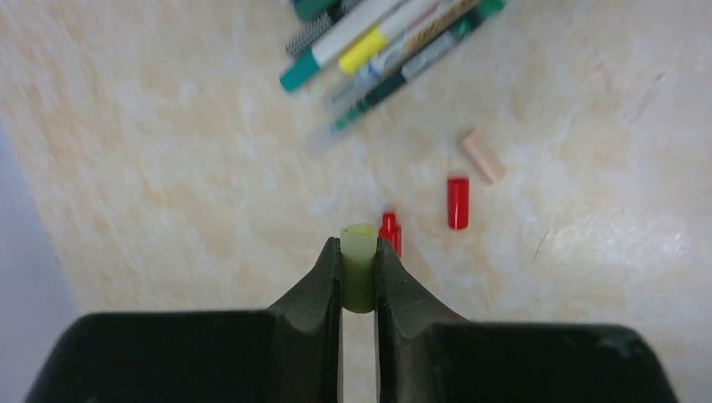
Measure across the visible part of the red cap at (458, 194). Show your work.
Physical size ≈ 3.2 cm
Edges: (458, 176), (458, 229)
Apparent size = 229 − 176 = 53 px
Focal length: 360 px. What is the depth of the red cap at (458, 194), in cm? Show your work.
Distance = focal length × physical size / apparent size = 360 × 3.2 / 53 = 21.7 cm
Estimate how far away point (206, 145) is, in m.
0.286
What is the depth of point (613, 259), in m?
0.197
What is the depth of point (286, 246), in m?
0.288
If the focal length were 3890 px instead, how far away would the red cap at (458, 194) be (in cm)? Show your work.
Distance = focal length × physical size / apparent size = 3890 × 3.2 / 53 = 234.9 cm
